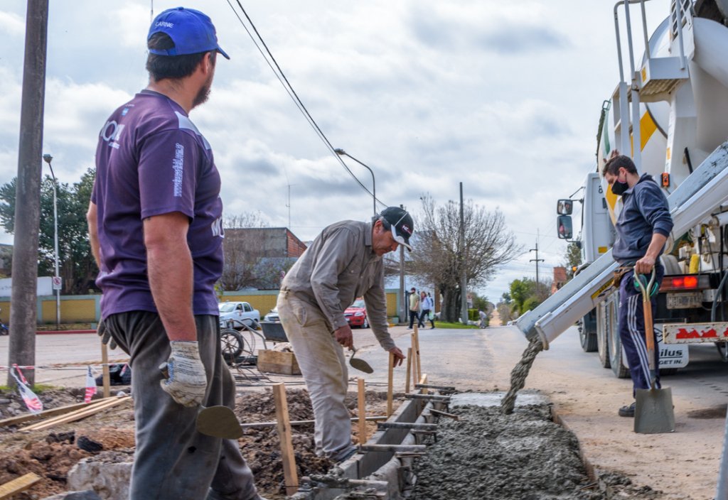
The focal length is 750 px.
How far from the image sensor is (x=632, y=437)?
17.4ft

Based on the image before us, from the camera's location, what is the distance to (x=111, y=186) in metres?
2.54

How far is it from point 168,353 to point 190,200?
1.69ft

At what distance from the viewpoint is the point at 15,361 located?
28.6ft

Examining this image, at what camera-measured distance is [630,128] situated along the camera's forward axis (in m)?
8.03

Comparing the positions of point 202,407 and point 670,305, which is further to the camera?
point 670,305

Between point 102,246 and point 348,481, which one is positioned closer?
point 102,246

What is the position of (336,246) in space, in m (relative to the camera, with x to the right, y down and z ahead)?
(-0.18, -0.03, 4.98)

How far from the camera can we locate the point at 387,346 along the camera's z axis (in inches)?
229

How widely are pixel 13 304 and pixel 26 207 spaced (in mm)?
1133

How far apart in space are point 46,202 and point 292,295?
46.9 metres

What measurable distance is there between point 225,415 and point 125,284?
0.55 metres

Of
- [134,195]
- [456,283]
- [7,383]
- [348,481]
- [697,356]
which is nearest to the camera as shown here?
[134,195]

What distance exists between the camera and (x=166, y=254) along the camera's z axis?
2.34m

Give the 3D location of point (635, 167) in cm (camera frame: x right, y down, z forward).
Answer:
(241, -73, 664)

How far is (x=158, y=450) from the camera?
247 cm

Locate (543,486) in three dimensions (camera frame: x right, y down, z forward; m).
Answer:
(1.03, 1.35, 4.27)

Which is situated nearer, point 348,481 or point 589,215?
point 348,481

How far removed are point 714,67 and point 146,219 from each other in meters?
5.74

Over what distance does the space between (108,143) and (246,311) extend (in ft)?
113

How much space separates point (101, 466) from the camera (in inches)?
160

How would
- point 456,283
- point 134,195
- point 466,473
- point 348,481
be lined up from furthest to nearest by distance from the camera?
point 456,283, point 466,473, point 348,481, point 134,195

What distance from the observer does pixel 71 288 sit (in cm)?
5012
